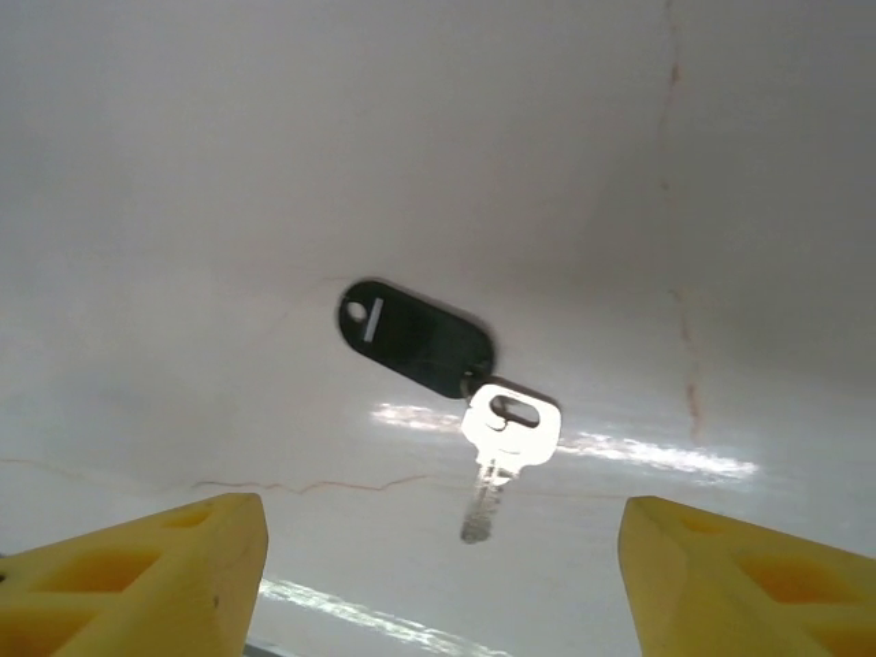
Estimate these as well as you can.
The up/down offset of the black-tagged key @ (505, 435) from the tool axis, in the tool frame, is 21 mm down.
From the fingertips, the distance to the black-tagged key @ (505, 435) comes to 57 mm.
